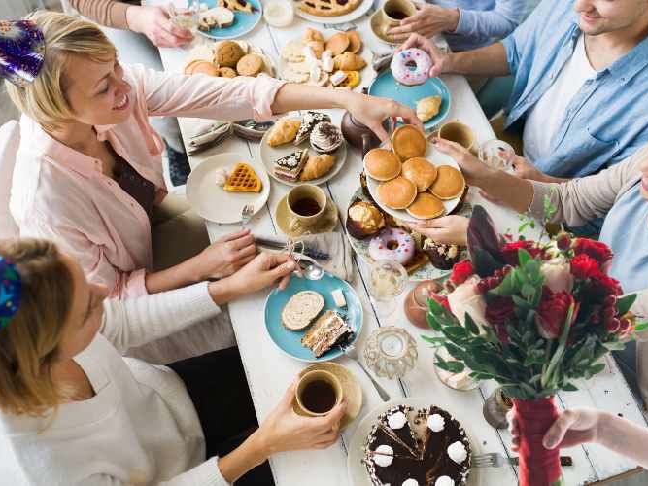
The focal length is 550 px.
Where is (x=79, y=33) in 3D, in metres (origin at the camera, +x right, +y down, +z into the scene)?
(-0.60, -0.51, 1.34)

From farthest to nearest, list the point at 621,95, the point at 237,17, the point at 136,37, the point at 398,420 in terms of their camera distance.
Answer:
the point at 136,37
the point at 237,17
the point at 621,95
the point at 398,420

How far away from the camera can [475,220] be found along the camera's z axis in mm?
912

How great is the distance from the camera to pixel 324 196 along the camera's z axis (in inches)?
62.9

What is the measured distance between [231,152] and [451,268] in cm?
81

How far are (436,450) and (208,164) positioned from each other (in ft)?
3.56

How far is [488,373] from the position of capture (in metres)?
0.94

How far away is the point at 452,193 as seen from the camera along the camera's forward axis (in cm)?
155

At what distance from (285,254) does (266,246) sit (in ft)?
0.32

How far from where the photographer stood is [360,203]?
1615mm

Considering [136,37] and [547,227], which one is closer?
[547,227]

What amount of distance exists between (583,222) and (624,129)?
1.05ft

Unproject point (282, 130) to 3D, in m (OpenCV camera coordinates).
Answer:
(-0.14, -0.36, 1.79)

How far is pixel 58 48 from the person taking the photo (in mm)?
1315

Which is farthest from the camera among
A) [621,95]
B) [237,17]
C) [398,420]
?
[237,17]

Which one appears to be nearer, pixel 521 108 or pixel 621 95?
pixel 621 95

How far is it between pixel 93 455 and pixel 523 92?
1890 millimetres

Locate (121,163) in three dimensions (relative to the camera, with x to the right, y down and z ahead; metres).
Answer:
(-0.64, -0.25, 1.74)

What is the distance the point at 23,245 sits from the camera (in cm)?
99

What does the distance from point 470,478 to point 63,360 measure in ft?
3.09

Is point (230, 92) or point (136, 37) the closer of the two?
point (230, 92)

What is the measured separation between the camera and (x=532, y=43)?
2.04m

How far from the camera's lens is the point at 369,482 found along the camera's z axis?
4.17 ft
